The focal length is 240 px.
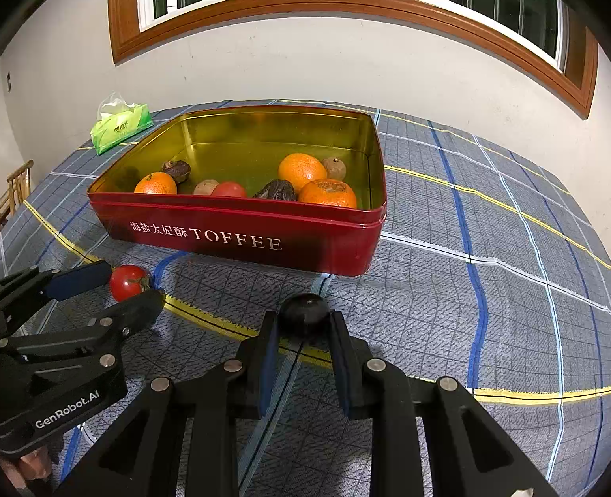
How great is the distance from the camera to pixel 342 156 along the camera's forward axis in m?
0.254

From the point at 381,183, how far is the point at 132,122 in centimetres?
49.1

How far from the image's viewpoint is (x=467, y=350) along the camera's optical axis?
0.369 feet

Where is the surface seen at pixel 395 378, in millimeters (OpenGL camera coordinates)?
(29, -42, -67)

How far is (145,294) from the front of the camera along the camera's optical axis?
116 millimetres

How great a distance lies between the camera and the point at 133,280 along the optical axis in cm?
12.1

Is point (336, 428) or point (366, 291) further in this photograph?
point (366, 291)

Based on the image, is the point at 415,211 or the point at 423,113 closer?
the point at 415,211

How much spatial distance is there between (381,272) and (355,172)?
124mm

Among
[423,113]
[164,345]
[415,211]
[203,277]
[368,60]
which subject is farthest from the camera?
[423,113]

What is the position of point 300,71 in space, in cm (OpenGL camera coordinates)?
(-1.0, 43.6, -48.3)

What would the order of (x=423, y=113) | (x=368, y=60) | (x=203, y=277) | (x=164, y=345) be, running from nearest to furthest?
(x=164, y=345) < (x=203, y=277) < (x=368, y=60) < (x=423, y=113)

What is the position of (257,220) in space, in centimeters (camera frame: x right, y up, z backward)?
(-2.6, 1.5, -12.7)

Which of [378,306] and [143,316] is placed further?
[378,306]

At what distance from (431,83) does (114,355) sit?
671 millimetres

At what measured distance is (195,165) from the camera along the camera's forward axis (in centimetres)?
24.9

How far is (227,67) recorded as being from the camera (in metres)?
0.498

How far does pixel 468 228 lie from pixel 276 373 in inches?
7.70

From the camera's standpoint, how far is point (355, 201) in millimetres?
157

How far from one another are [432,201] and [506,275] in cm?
10.0

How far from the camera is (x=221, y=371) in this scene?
7.1 centimetres

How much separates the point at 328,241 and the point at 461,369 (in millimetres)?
108

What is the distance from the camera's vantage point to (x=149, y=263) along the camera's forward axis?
0.152m
